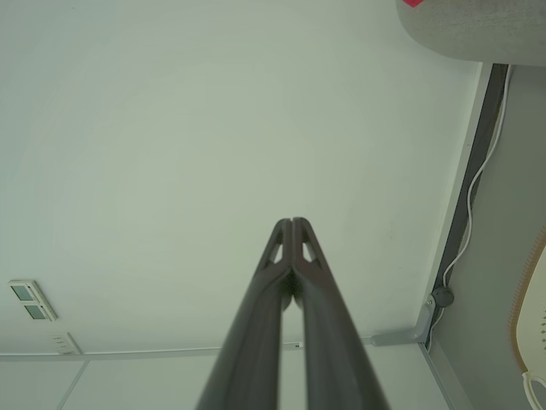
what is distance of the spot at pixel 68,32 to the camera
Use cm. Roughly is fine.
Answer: about 50 centimetres
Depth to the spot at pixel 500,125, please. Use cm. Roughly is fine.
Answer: about 55 centimetres
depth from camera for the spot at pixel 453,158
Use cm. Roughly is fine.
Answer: about 62 centimetres
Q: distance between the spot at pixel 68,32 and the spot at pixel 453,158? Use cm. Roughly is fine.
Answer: about 82 centimetres
